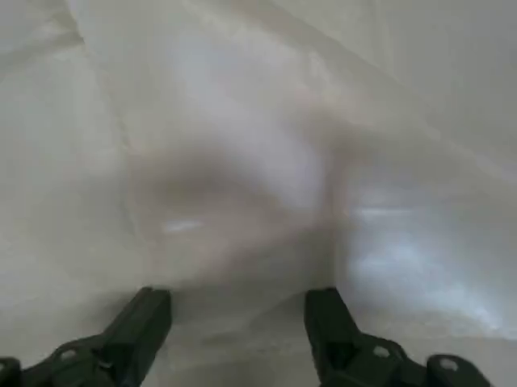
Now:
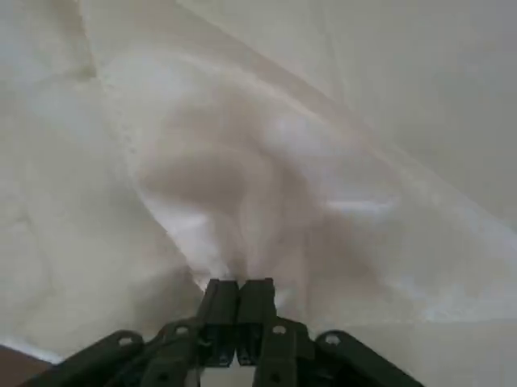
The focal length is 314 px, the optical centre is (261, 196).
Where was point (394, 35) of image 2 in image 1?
out of view
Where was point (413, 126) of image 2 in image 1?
[486, 115]
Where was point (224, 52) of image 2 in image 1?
[227, 13]
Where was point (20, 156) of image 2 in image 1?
out of view
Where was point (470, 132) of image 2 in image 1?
out of view
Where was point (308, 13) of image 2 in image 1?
out of view
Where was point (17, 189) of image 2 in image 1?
out of view
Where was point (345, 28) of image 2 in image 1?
out of view
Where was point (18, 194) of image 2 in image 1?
out of view
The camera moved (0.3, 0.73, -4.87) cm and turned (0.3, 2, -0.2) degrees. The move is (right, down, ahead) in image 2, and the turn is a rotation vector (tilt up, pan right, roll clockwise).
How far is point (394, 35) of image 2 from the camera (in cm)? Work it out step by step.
Match in image 1: out of view, so can't triangulate
Depth ≈ 18.3 cm
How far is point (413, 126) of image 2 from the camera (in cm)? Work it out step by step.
Match in image 1: (486, 115)
Lens distortion: small
Without the rotation = (486, 115) rotated by (-0.3, -2, 0.2) degrees = (470, 119)
Shift in x = 470 − 413 = 57 px
Pixels from centre = 470 − 261 = 209 px
Depth = (focal length × move right − pixels from centre × move ahead) ÷ shift = (314 × 0.3 − 209 × (-4.87)) ÷ 57 = (94.2 − (-1017.83)) ÷ 57 = 1112.03 ÷ 57 = 19.5 cm
